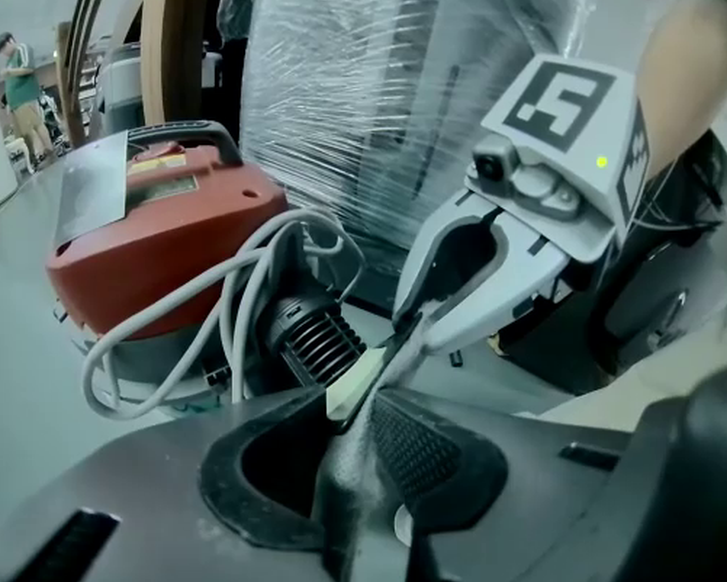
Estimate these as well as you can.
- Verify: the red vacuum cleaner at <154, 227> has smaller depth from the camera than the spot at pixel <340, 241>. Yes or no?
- yes
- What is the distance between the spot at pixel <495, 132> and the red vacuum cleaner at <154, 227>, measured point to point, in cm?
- approximately 20.1cm
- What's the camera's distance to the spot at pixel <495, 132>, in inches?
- approximately 4.2in
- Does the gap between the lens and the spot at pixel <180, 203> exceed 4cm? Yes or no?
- yes
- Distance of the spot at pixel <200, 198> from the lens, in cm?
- approximately 10.9cm
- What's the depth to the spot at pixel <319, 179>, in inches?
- approximately 15.8in
